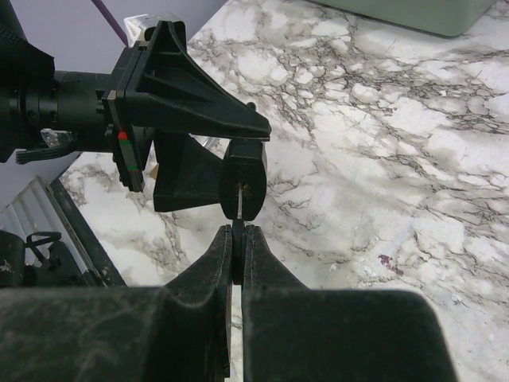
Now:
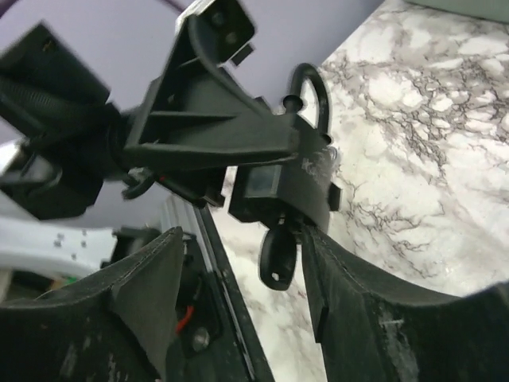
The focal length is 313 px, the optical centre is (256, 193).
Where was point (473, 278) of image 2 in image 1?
[348, 222]
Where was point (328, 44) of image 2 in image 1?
[192, 23]
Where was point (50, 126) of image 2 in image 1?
moved
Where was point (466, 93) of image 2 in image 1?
[322, 68]
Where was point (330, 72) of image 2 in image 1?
[198, 49]
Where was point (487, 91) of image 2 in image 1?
[338, 66]
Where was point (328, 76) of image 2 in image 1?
[196, 54]
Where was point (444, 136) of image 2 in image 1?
[309, 105]
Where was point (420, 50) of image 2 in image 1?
[280, 30]
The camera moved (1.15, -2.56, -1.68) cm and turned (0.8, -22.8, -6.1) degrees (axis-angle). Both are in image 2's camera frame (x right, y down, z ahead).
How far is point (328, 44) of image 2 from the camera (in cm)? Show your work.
Match in image 1: (192, 23)
Lens distortion: small
Without the rotation = (192, 23) rotated by (-0.8, 22.8, 6.1) degrees = (336, 28)
Shift in y = 28 - 44 = -16 px
Pixels from centre = 28 - 193 = -165 px
Depth = (focal length * move down - pixels from centre * move ahead) / shift = (313 * (-2.56) - (-165) * (-1.68)) / (-16) = (-801.28 - 277.2) / (-16) = -1078.48 / (-16) = 67.4 cm
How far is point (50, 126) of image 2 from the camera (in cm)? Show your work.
Match in image 1: it moved, so can't triangulate
Depth by eye: about 21.1 cm
